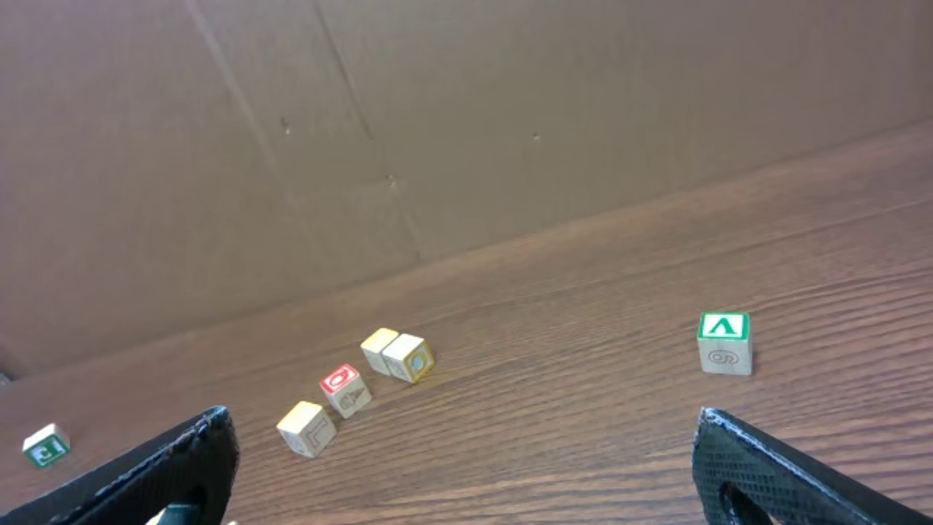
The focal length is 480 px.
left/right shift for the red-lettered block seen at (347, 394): 10.1cm to the left
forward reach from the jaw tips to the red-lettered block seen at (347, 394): 25.1cm
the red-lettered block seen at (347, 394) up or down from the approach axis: down
